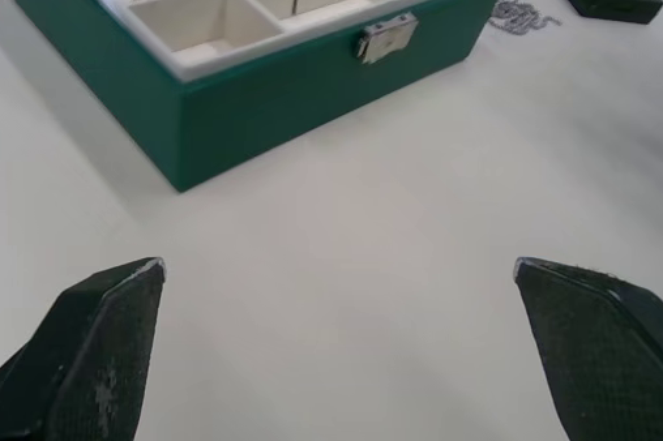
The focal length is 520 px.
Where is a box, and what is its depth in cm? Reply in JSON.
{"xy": [215, 71], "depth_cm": 18.9}
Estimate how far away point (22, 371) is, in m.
0.060
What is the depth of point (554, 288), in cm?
8.8
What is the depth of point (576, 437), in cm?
8.2
